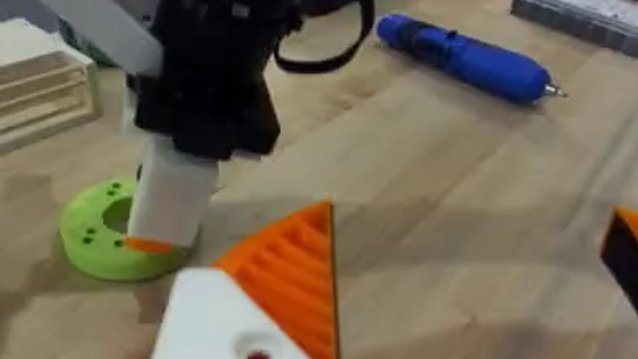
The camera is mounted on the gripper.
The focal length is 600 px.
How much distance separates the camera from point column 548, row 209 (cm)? 48.2 cm
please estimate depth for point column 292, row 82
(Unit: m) 0.616 m
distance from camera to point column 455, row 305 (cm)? 38.5 cm
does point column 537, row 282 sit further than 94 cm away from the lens no
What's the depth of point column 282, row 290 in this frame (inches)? 6.1 in
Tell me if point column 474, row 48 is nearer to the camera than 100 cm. yes
